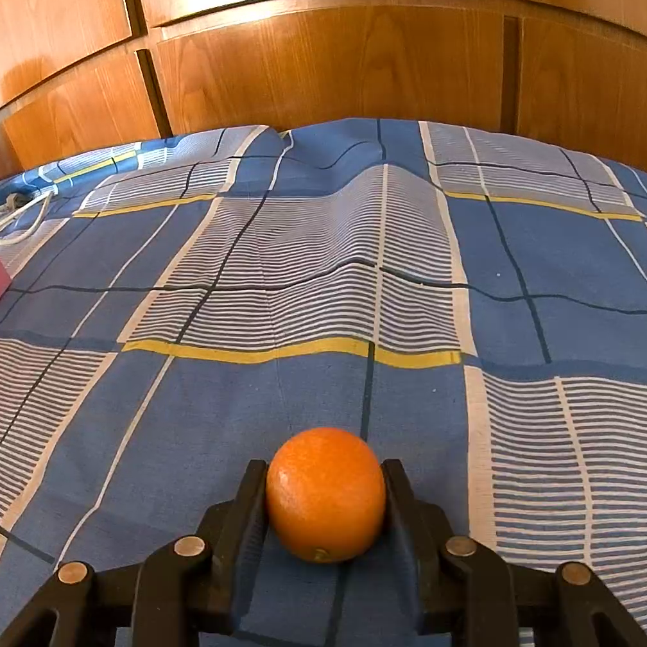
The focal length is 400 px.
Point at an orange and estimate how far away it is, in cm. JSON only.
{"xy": [326, 487], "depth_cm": 9.6}
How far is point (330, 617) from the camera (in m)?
0.093
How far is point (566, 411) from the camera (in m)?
0.130
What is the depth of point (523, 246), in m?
0.204
